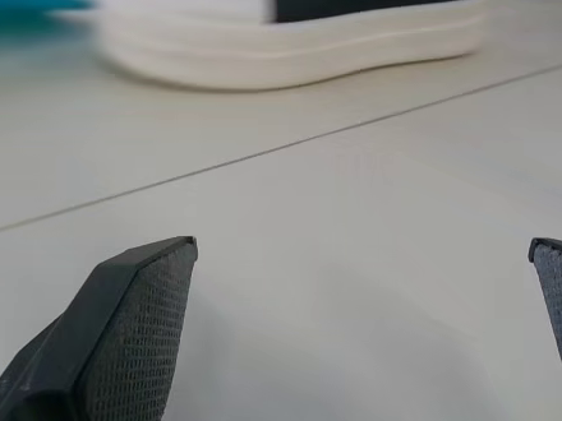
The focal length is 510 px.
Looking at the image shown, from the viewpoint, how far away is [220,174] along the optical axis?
0.771 ft

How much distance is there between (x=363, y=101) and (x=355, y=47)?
0.036m

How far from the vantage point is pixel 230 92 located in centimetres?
30.0

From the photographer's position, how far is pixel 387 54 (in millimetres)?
314

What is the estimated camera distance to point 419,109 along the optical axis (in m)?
0.289

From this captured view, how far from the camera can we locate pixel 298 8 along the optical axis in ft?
0.921

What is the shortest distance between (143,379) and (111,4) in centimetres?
25.8

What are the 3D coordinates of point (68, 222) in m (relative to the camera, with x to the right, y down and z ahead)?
(-0.084, 0.005, 0.207)

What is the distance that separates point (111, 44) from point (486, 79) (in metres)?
0.234

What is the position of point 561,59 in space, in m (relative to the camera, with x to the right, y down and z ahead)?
(0.211, -0.115, 0.364)

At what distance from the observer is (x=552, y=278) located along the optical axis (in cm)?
9.2

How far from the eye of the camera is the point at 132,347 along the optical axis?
0.073 m

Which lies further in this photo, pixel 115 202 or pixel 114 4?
pixel 114 4

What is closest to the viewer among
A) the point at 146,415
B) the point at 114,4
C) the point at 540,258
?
the point at 146,415

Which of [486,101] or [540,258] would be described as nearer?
[540,258]

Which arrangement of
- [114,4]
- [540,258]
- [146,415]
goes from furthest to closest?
[114,4], [540,258], [146,415]

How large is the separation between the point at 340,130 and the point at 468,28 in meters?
0.140

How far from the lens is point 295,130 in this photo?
26.7cm

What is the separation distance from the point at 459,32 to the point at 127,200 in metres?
0.244

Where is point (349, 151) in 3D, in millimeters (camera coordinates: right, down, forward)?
(34, -30, 252)

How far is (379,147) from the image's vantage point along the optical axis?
0.255 m

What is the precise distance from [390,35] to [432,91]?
43 mm

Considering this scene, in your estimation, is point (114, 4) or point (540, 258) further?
point (114, 4)
